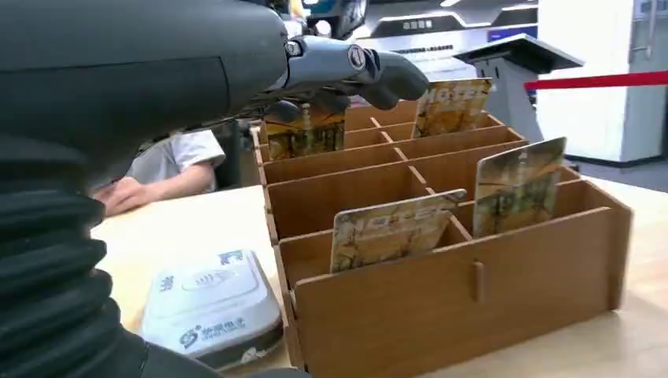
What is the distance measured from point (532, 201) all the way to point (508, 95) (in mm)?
1255

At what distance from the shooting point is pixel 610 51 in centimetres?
222.8

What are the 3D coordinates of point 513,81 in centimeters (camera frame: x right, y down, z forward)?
(65.7, -41.4, 126.4)

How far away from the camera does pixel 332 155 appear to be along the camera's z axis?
235 millimetres

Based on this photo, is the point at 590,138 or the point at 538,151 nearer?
the point at 538,151

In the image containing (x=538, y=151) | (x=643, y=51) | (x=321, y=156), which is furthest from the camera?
(x=643, y=51)

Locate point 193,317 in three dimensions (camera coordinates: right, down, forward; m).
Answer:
(-0.090, 0.078, 0.206)

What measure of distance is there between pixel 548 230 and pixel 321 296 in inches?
4.92

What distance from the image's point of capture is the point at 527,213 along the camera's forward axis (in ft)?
0.634

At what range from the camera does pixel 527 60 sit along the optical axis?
4.008ft

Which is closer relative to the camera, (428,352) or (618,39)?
(428,352)

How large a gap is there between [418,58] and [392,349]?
505.4cm

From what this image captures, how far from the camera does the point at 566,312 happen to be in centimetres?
19.4

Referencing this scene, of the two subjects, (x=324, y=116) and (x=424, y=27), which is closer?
(x=324, y=116)

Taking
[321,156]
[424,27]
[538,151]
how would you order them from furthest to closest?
[424,27]
[321,156]
[538,151]

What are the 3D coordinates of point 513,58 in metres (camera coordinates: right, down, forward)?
(0.638, -0.485, 1.226)

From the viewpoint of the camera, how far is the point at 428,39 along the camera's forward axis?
4.676m

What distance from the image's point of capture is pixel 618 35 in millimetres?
2167

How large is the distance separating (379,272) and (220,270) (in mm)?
151

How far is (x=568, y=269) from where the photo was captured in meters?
0.187

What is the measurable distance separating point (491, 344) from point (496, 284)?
3.7 centimetres

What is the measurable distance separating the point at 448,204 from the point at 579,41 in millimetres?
3067

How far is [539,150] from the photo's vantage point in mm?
173
